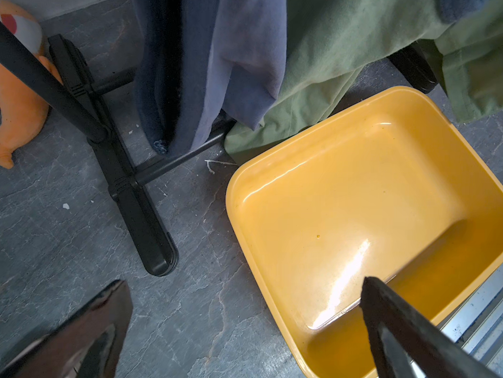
Along the tool axis, the orange plush toy sits beyond the tool tip by 26 centimetres.
The horizontal and vertical correction to target the orange plush toy is 33 centimetres left and 2 centimetres up.
Relative to the jaws, the side-to-side position of the yellow tray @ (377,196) is 21 centimetres right.
The forward offset of the yellow tray from the gripper's fingertips along the approach axis is 25 centimetres.
